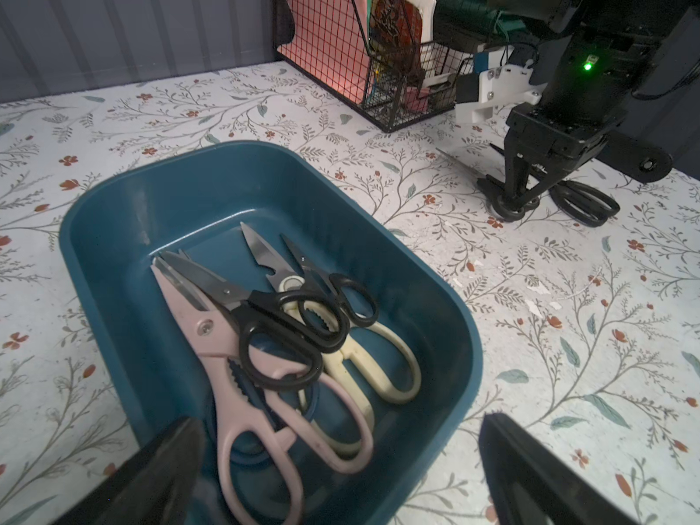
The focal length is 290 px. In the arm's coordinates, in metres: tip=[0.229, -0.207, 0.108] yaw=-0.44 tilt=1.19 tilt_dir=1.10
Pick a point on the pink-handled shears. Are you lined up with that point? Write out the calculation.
Pink-handled shears: at (209, 336)
Going straight down, the gripper lands at: (326, 465)
Offset right in the picture ≈ -0.077 m
Offset up in the picture ≈ 0.068 m
Picture right, in the arm's axes = (cos(yaw), sin(yaw)) = (cos(-0.44), sin(-0.44)) = (0.905, -0.426)
Picture up, in the arm's axes = (-sin(yaw), cos(yaw)) = (0.426, 0.905)
Move = offset right * picture right + offset up * picture up = -0.077 * (0.905, -0.426) + 0.068 * (0.426, 0.905) = (-0.041, 0.094) m
Goal = tip + move = (0.229, -0.207) + (-0.041, 0.094) = (0.188, -0.113) m
Length of the move = sqrt((-0.041)^2 + 0.094^2) = 0.103 m
Lined up (within 0.02 m)? 0.103 >= 0.02, so no
